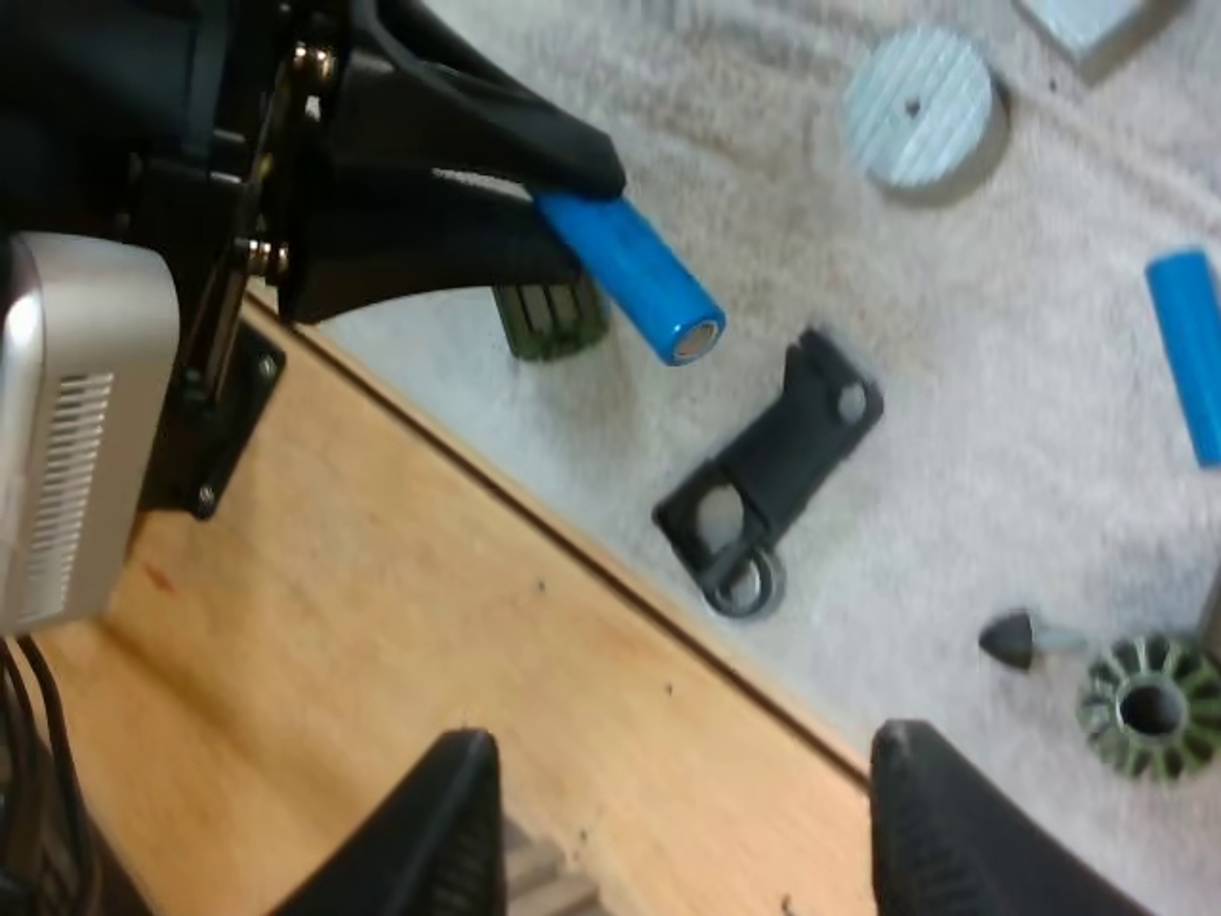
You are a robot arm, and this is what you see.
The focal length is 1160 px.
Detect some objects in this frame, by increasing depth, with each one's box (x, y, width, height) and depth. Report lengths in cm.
green gear: [1078, 634, 143, 148]; 33.0 cm
black cone-tipped part: [979, 611, 57, 61]; 37.0 cm
gray round disc: [843, 25, 164, 177]; 38.0 cm
black plastic bracket: [654, 330, 229, 288]; 40.8 cm
green gear: [494, 275, 115, 86]; 43.9 cm
black plastic bracket: [141, 323, 145, 198]; 54.9 cm

